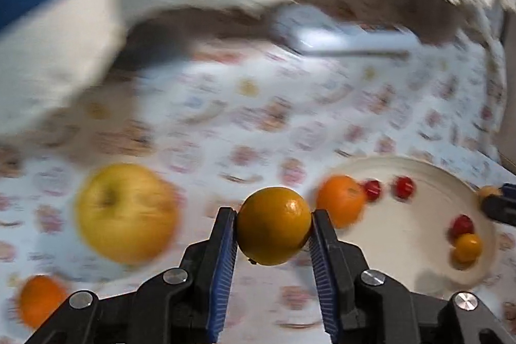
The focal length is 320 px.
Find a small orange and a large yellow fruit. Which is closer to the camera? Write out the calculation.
Small orange: at (341, 195), depth ≈ 27.2 cm
Large yellow fruit: at (126, 211), depth ≈ 21.3 cm
Comparison: 21.3 < 27.2
Closer to the camera: large yellow fruit
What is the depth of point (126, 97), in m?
0.239
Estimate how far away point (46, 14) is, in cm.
11.1
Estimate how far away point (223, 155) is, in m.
0.306
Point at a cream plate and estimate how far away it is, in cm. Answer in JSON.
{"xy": [401, 238], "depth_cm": 27.4}
